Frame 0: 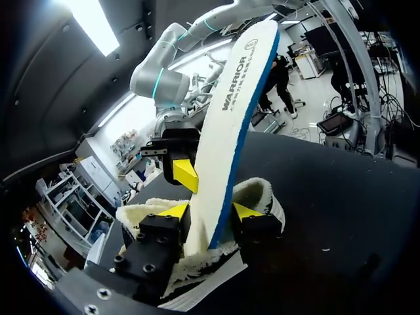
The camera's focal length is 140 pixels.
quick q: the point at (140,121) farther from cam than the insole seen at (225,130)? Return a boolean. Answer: True
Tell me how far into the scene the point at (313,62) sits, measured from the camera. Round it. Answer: 7 feet.
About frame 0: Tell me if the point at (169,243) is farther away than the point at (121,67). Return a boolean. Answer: False
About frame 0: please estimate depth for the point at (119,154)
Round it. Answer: 13 feet.
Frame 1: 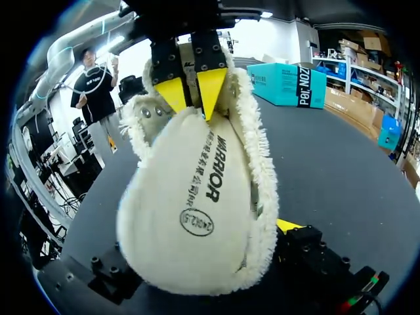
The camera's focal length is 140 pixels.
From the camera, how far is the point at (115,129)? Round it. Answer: 4 feet.
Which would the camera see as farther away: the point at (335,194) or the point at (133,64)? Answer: The point at (133,64).
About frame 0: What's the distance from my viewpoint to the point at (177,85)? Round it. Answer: 1 foot.
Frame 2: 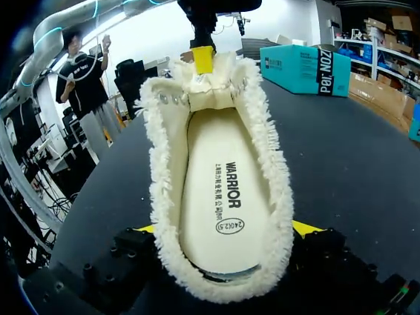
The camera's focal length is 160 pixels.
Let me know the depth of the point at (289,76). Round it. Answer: 1 foot.
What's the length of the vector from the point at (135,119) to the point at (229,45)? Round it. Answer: 10 feet.
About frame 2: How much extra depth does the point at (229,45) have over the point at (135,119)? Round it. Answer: 7 feet.
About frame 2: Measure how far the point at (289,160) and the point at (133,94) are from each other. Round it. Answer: 7 feet.
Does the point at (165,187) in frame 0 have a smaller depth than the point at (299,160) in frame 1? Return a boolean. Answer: False
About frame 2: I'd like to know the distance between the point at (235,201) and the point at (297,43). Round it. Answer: 11 feet.
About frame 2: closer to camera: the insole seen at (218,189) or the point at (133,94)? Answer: The insole seen at (218,189).
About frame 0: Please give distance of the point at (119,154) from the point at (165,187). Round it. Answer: 15 feet.
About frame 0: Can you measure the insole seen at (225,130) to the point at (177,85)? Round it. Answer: 1 foot.
